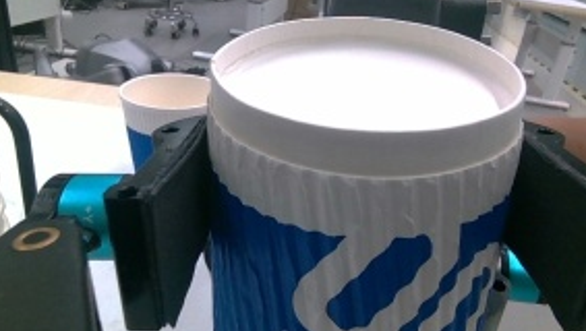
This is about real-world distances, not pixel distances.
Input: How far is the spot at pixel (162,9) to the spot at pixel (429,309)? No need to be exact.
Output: That's roughly 383 centimetres.
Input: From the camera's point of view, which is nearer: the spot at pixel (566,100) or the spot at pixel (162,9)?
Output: Closer: the spot at pixel (566,100)
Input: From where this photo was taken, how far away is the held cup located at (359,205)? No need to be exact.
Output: Depth: 7 centimetres.
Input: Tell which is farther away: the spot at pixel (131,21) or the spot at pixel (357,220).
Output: Farther: the spot at pixel (131,21)
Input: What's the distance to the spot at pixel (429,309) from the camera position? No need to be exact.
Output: Roughly 8 centimetres from the viewpoint.
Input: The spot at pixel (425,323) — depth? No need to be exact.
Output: 8 centimetres, roughly.
